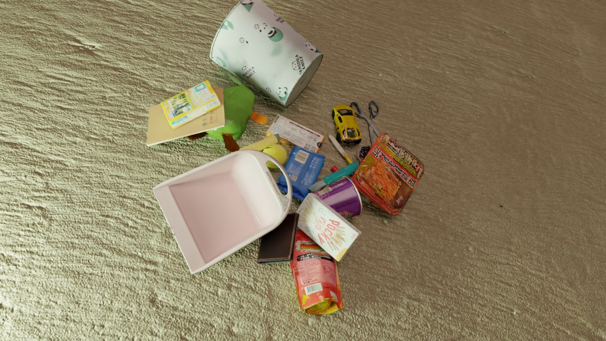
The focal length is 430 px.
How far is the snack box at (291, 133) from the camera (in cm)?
122.8
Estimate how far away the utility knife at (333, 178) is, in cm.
115.6
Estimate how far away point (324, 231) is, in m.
1.019
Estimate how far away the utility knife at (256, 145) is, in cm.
115.6
